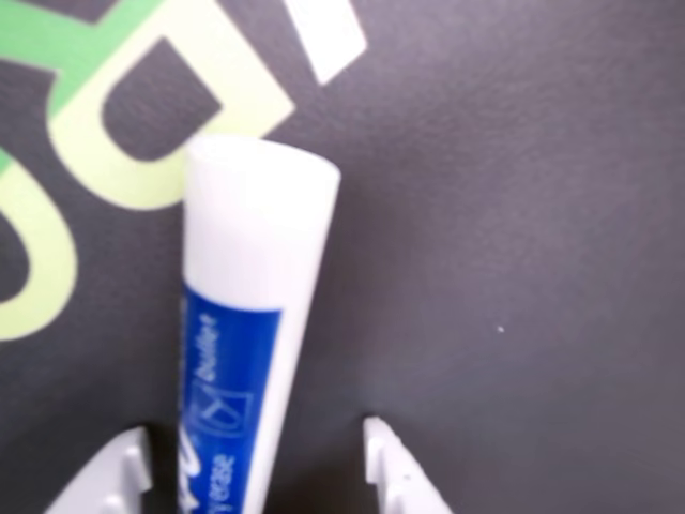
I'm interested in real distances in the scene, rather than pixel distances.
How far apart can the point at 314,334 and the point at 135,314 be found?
0.032 metres

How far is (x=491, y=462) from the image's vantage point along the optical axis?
0.303ft

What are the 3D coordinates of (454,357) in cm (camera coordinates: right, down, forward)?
(2.3, 2.0, 7.7)

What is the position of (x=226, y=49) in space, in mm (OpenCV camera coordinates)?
(-15, -29, 50)

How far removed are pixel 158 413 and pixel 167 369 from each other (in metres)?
0.012

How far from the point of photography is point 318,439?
0.085 m

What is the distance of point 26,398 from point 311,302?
0.203 ft

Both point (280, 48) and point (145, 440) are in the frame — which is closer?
point (280, 48)

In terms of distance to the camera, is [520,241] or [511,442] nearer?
[520,241]

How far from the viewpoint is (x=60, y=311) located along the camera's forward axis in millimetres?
66

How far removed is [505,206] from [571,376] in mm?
45

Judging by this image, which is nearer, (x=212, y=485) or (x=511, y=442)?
(x=212, y=485)

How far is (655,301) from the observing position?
0.074 meters

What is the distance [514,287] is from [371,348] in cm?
2.9

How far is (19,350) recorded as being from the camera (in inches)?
2.71

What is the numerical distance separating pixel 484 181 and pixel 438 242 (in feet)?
0.040

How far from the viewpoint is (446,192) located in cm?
6.1

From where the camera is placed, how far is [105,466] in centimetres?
6.8

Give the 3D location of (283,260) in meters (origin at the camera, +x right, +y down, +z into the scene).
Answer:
(-0.007, 0.000, 0.045)

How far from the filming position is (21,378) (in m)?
0.072

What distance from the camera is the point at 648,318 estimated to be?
76 mm
